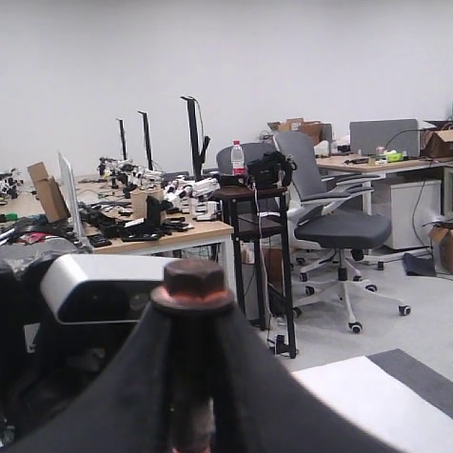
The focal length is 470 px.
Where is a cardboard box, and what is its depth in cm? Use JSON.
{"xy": [444, 143], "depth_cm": 332.2}
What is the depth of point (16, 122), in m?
4.276
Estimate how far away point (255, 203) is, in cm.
213.1
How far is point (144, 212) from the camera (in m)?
2.050
